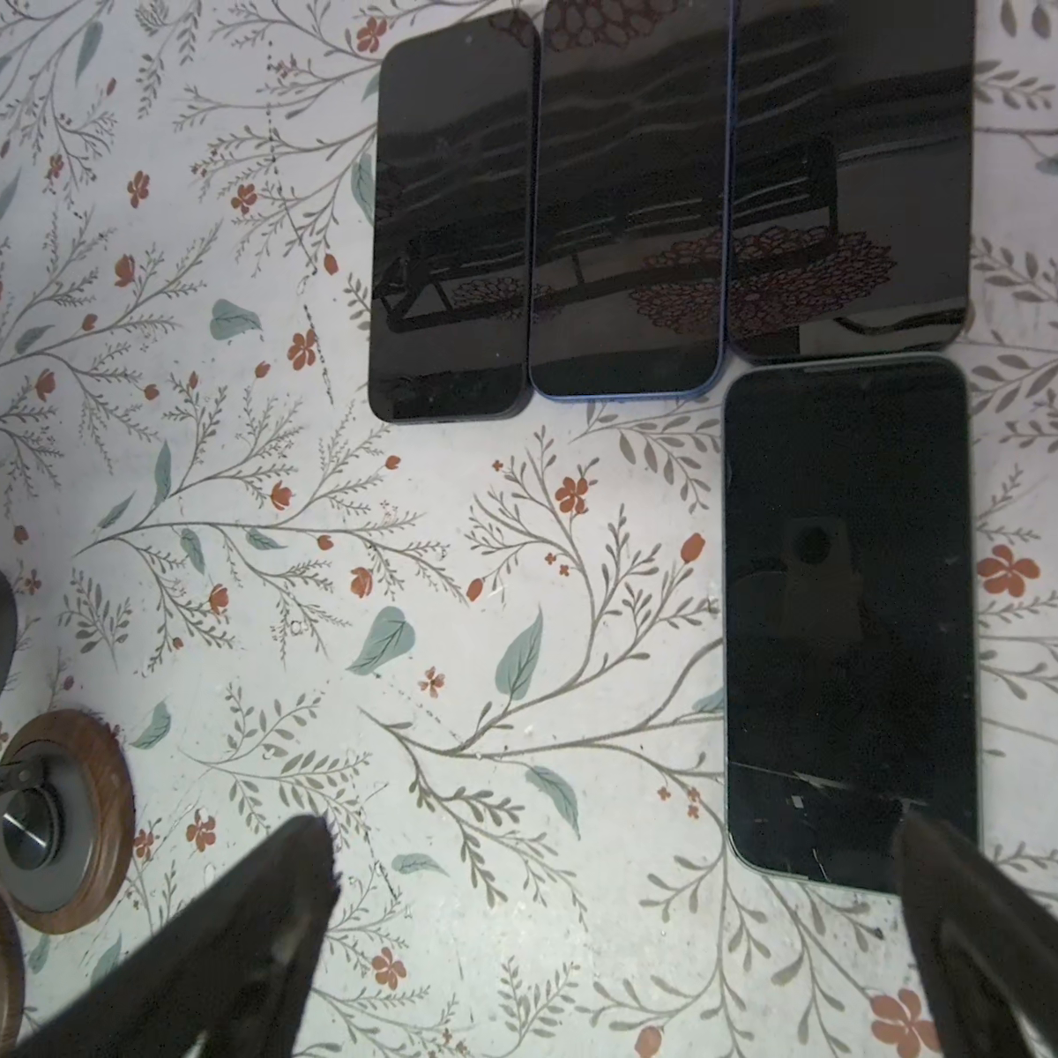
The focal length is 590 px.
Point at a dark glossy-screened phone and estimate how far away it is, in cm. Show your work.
Pixel: (849, 196)
Endpoints: (734, 179), (971, 182)
Size in the image = √((971 - 734)² + (182 - 179)²) = 237 px
Actual size ≈ 7.2 cm
Depth = focal length × actual size / size in the image = 590 × 7.2 / 237 = 17.9 cm
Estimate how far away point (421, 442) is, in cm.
24.1
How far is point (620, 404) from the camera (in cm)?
21.6
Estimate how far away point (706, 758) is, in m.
0.198
